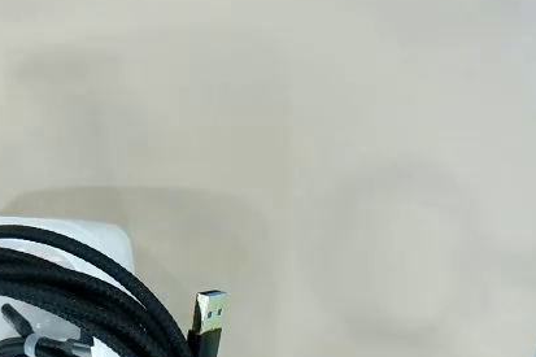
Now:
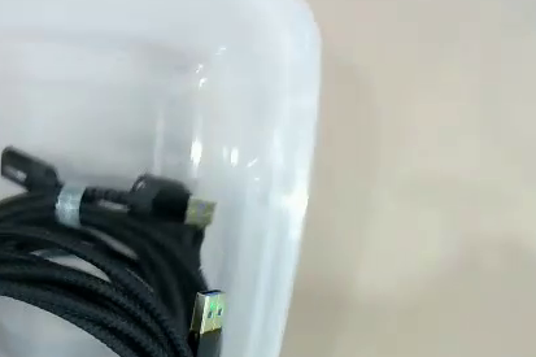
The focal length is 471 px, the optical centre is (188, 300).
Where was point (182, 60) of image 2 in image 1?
[108, 225]
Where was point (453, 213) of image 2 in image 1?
[364, 312]
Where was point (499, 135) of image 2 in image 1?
[414, 232]
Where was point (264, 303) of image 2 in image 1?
out of view
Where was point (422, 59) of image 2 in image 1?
[314, 179]
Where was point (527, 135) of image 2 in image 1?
[455, 223]
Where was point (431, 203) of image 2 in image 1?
[338, 306]
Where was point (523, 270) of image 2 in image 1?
[463, 353]
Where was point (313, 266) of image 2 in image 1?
out of view
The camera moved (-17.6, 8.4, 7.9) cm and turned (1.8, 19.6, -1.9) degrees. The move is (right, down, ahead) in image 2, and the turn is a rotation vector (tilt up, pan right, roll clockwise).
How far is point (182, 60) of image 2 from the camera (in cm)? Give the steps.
In image 1: (108, 225)
Lens distortion: too large to triangulate
Depth by eye ~ 24.5 cm
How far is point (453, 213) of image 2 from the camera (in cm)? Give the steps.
In image 1: (364, 312)
Lens distortion: too large to triangulate
Depth by eye ~ 29.3 cm
